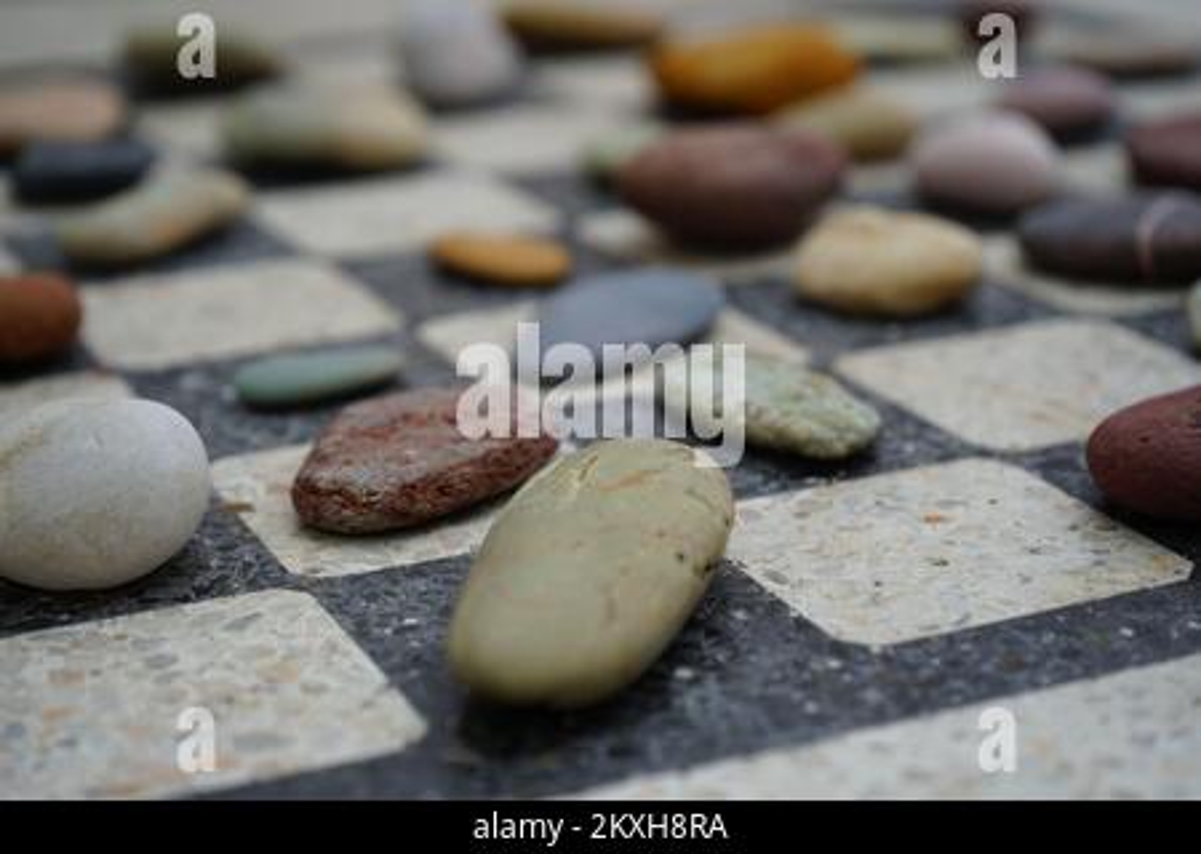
Prompt: The pebble at (591, 575) — depth?
Response: about 17.1 inches

Prompt: Any idea how wide the pebble at (591, 575) is?
Response: about 1.3 inches

Prompt: How long is the green pebble at (316, 377) in actual size?
Response: about 1.2 inches

